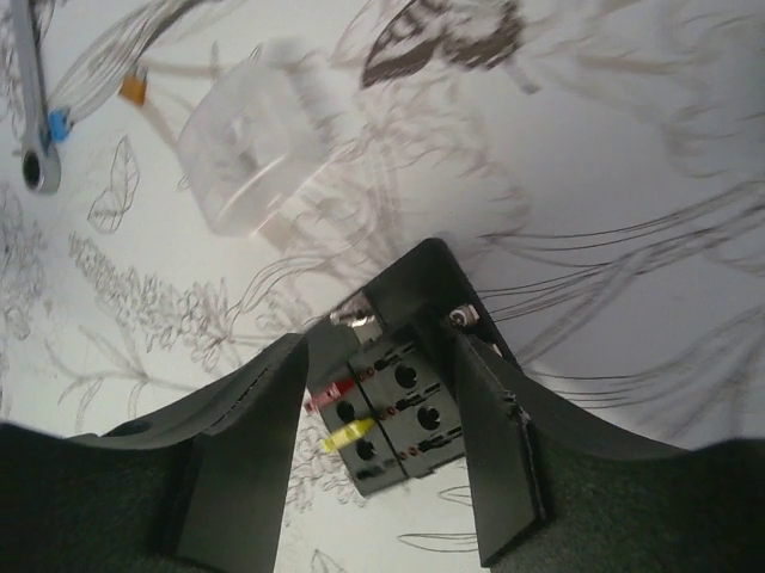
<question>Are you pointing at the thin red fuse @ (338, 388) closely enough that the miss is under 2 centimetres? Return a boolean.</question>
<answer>False</answer>
